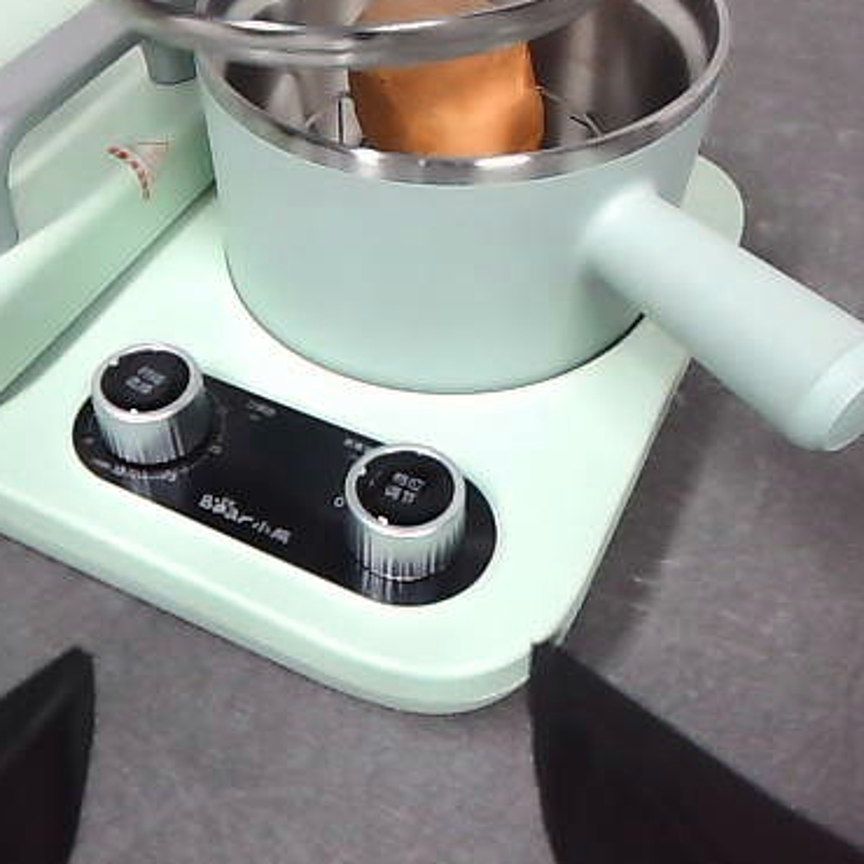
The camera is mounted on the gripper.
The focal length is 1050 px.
With 29 centimetres more along my pointing direction, would I still be short of the small steamer at [440, 246]? (yes/no)
No
Should the gripper go up or down in the onboard camera view so it's aimed squarely at the potato at [440, 87]? Reply in plain English.
That's a move up.
what's the side-to-side gap from the fingers to the small steamer at [440, 246]
Use cm. Reply in plain English.
3.6 centimetres to the right.
Along the gripper frame's vertical axis, how far is the small steamer at [440, 246] from where the gripper points (cm)? Reply in plain English.
Approximately 1.5 centimetres up.
How much more must the gripper move forward for its fingers to be level with the potato at [440, 87] (cm)? Reply in plain English.
The potato at [440, 87]: 21.5 centimetres.
